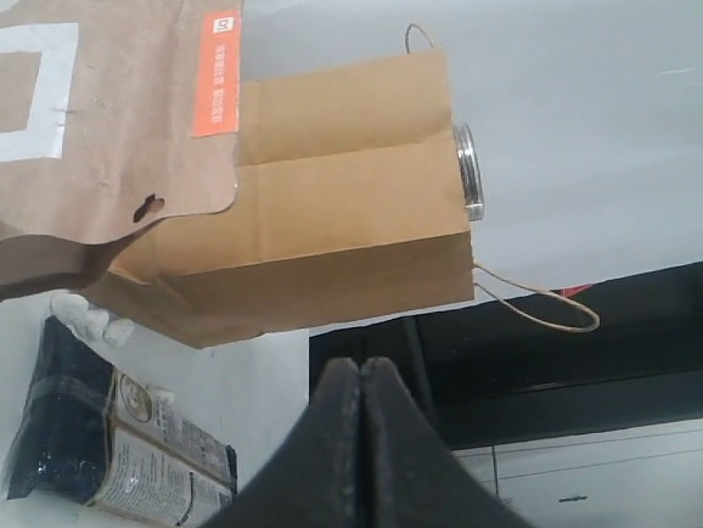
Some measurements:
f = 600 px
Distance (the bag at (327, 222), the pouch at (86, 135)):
175 mm
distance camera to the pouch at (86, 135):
220 mm
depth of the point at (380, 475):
78 mm
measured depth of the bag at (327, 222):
373 mm
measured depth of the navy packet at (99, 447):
354 mm
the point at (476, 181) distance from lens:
413 mm
